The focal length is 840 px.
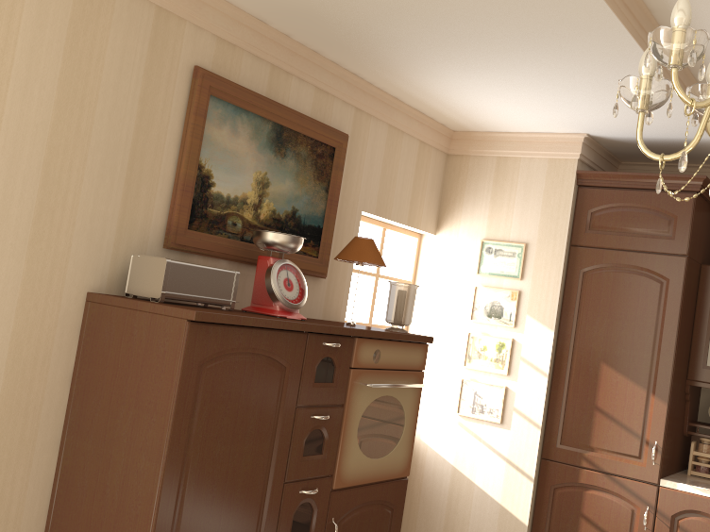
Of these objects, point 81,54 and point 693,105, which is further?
point 81,54

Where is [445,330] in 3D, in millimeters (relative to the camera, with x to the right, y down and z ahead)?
(503, 360, 4647)

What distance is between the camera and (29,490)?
2760 millimetres

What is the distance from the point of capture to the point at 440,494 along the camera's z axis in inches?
179

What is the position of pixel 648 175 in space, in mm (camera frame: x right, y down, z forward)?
(1469, -452, 4113)

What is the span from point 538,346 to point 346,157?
4.63 ft

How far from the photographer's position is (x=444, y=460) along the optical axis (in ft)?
14.9

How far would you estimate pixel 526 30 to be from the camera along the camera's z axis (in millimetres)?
2954

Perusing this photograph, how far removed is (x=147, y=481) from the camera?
8.49 feet

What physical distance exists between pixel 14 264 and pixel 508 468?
8.93 ft

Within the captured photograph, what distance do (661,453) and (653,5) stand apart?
218cm

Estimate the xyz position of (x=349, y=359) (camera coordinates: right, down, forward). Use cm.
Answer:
(-2, 37, 331)

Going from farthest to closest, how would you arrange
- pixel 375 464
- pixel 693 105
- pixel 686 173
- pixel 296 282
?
pixel 686 173
pixel 375 464
pixel 296 282
pixel 693 105

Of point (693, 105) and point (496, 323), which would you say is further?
point (496, 323)

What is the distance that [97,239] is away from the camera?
2.87m

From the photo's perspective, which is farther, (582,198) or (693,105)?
(582,198)

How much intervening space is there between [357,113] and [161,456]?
6.68 ft

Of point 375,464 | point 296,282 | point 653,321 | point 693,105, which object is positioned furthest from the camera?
point 653,321

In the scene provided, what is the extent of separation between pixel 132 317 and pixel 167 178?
2.00 ft

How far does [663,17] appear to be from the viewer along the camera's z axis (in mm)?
2879

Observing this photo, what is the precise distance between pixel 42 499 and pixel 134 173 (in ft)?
3.69

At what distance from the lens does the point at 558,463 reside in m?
4.23

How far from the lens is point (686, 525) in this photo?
12.6ft
